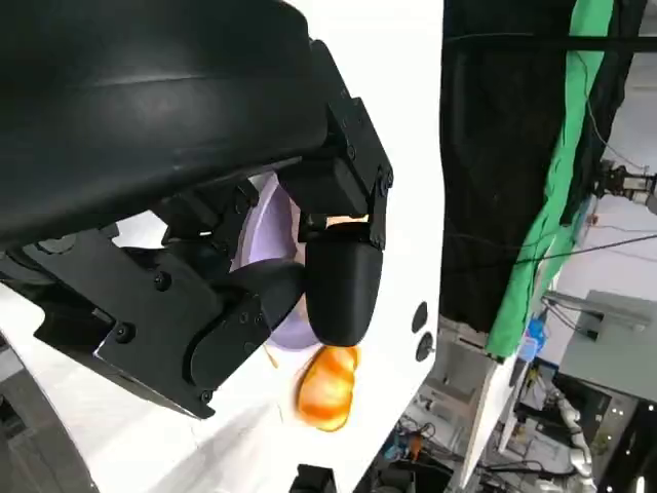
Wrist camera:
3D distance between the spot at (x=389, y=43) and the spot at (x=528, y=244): 0.648 m.
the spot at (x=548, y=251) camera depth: 1.051 m.
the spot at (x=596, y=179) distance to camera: 1.201 m.
